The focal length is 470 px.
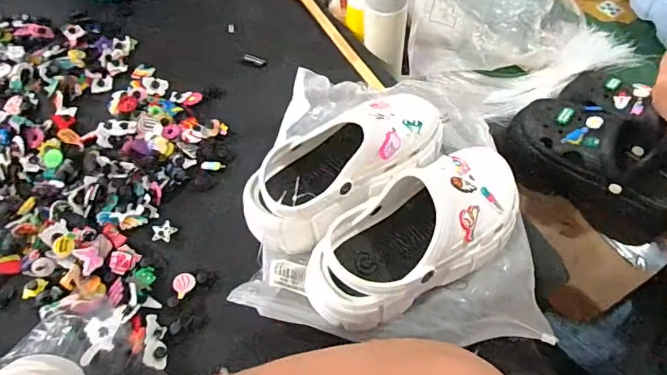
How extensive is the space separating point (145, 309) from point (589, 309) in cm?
54.9

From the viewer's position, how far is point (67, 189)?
55.4cm

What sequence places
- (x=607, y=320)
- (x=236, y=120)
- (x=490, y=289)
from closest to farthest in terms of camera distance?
(x=490, y=289) → (x=236, y=120) → (x=607, y=320)

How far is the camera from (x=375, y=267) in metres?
0.45

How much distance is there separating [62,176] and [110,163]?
59 millimetres

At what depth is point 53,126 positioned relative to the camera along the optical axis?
619mm

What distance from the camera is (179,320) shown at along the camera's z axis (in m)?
0.48

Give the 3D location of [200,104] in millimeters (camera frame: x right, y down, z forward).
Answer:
(-188, -117, 662)

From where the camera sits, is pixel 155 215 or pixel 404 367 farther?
pixel 155 215

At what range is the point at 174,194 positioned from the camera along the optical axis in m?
0.57

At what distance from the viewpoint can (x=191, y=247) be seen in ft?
1.75

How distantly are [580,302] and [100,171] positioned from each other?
0.64 meters

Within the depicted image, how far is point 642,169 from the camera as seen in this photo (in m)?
0.64

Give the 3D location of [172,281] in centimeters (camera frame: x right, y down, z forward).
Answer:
(-17.4, 10.2, 50.5)

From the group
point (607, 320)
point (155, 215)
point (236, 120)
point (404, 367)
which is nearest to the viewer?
point (404, 367)

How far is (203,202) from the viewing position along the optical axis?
56.6cm

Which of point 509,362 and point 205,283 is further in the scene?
point 509,362

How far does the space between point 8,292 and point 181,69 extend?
1.229 ft

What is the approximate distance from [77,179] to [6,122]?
15.9cm

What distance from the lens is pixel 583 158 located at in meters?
0.67

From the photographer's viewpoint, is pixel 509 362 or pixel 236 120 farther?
pixel 509 362

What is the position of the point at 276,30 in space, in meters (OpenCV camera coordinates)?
(-0.092, -0.253, 0.753)

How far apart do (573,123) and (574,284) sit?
0.23m
